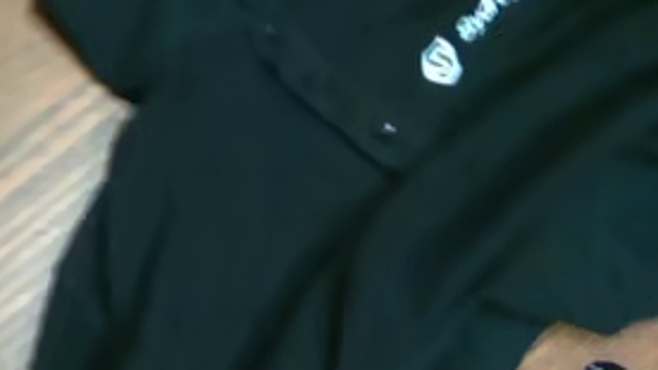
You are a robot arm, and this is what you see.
What is the distance between the camera and point 551,237?
(A) 22.5 cm
(B) 7.7 cm
(C) 13.1 cm
(D) 38.5 cm
=> (D) 38.5 cm
Of point 504,347 and point 508,5, which is a longer way from the camera?
(A) point 504,347
(B) point 508,5
=> (B) point 508,5
depth from camera for point 292,41
(A) 38.6 cm
(B) 65.0 cm
(C) 22.9 cm
=> (A) 38.6 cm
